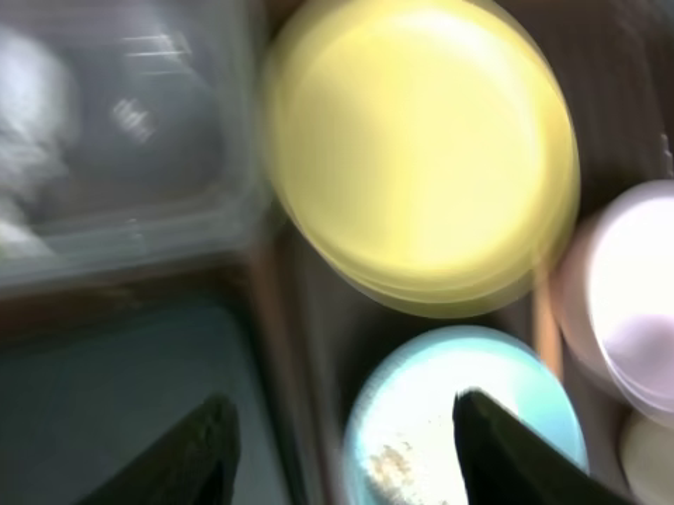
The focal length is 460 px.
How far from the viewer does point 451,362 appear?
10.30 inches

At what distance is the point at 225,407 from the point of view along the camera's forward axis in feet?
0.291

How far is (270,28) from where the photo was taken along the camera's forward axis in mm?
270

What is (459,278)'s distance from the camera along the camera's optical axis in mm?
278

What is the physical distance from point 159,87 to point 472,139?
0.624 ft

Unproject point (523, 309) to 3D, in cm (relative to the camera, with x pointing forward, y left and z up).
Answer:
(28.4, -11.7, -3.6)

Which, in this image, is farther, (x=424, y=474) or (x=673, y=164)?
(x=673, y=164)

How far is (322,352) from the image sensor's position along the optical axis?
257 mm

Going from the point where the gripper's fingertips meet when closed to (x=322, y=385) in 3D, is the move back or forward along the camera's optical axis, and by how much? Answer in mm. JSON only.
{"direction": "forward", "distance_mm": 160}

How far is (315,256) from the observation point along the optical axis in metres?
0.264

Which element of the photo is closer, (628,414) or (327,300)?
(327,300)

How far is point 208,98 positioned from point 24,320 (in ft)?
0.497

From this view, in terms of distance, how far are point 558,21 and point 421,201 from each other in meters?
0.170

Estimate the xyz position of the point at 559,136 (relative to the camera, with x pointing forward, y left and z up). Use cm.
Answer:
(28.2, -13.9, 7.2)

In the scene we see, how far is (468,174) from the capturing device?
0.286 metres

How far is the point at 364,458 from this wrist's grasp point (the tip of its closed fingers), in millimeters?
172

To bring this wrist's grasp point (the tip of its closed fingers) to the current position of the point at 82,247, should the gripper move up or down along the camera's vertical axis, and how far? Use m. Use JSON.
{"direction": "up", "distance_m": 0.036}

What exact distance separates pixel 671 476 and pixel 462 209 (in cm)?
18.6

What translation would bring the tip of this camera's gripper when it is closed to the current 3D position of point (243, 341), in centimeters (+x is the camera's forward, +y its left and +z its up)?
(15.5, 5.1, -1.5)

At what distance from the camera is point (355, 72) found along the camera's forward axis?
27.9cm

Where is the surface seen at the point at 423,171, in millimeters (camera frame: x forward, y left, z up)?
(281, -53, 50)

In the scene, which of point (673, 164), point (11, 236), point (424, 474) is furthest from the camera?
point (673, 164)

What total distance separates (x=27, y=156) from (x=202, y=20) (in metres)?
0.121

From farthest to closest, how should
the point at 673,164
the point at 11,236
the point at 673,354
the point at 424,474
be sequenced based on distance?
1. the point at 673,164
2. the point at 673,354
3. the point at 424,474
4. the point at 11,236

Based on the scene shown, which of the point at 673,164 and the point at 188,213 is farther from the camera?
the point at 673,164

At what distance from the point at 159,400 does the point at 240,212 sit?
108 millimetres

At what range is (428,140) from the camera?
0.284 metres
